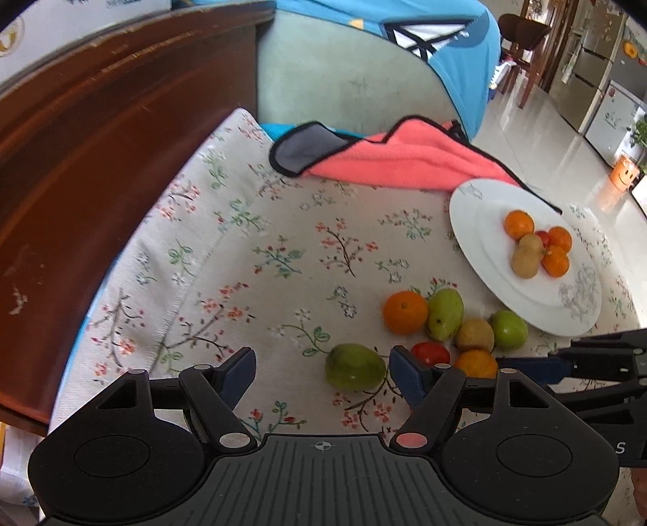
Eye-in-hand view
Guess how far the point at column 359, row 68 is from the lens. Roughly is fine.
0.31 meters
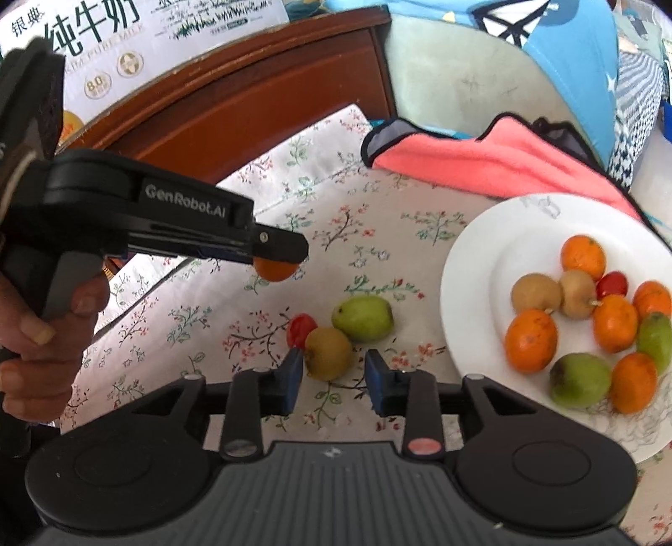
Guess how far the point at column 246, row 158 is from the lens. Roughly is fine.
0.33 meters
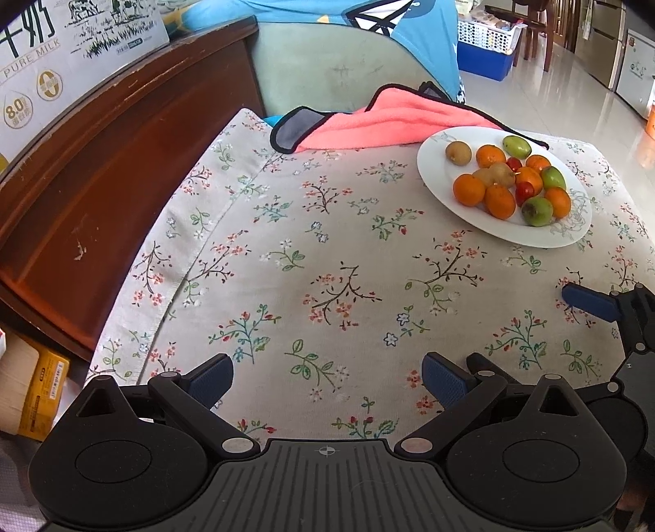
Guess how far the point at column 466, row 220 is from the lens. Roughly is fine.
0.24 meters
